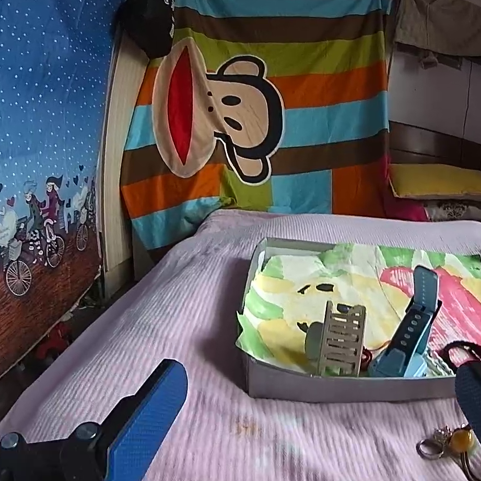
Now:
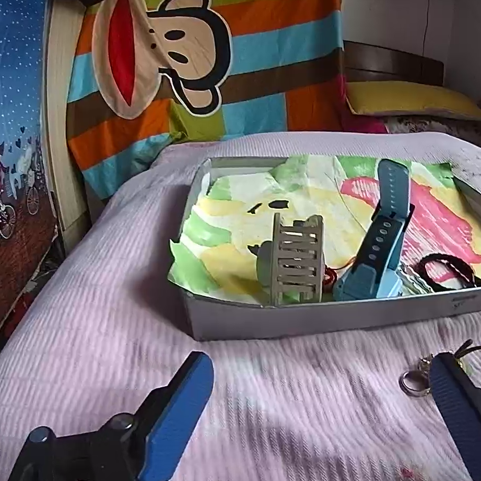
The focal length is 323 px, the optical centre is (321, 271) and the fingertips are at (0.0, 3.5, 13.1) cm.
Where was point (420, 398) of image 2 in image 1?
[432, 461]
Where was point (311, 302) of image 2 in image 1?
[348, 376]
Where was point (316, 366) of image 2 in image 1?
[348, 427]
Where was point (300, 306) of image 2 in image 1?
[339, 378]
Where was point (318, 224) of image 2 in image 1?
[362, 314]
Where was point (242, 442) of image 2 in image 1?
[285, 478]
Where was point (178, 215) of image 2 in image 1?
[241, 289]
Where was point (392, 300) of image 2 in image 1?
[417, 379]
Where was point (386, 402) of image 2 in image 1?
[403, 461]
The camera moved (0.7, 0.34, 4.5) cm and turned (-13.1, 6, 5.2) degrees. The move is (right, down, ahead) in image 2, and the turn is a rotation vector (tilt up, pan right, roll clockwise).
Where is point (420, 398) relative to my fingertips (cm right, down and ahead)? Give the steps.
Match in image 1: (432, 461)
Lens distortion: too large to triangulate
Depth ~ 18.0 cm
Right of the camera ~ 6.1 cm
Down from the camera ~ 7.8 cm
From the fingertips = (right, down, depth) - fingertips = (6.1, 7.8, 18.0) - (0.0, 3.5, 13.1) = (6.1, 4.3, 4.9) cm
Between the fingers? no
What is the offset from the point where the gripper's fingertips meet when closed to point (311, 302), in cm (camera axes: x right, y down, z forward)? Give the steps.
Match in image 1: (348, 376)
Lens distortion: too large to triangulate
Depth ~ 18.9 cm
Right of the camera = (x - centre x) * depth / focal length = (311 - 321) * 18.9 / 323 = -0.6 cm
Down from the camera = (y - centre y) * depth / focal length = (302 - 271) * 18.9 / 323 = 1.8 cm
From the fingertips = (right, down, depth) - fingertips = (-0.6, 1.8, 18.9) - (0.0, 3.5, 13.1) = (-0.6, -1.7, 5.8) cm
Between the fingers? no
